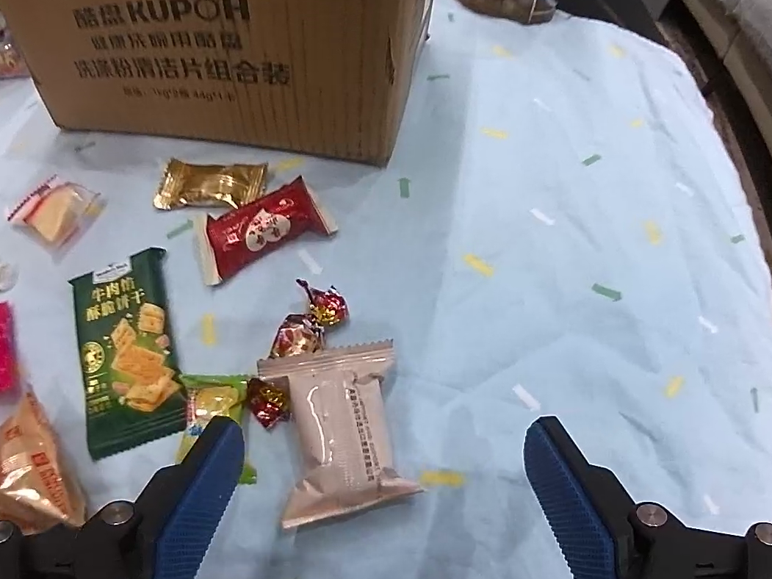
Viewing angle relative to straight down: 28°
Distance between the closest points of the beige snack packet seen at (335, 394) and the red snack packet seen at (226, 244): 2.0 inches
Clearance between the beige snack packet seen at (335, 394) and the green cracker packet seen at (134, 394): 1.4 inches
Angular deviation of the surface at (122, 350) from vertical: 89°
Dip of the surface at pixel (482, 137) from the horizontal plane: 0°
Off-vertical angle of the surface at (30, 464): 81°
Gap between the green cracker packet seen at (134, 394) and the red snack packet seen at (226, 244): 0.7 inches
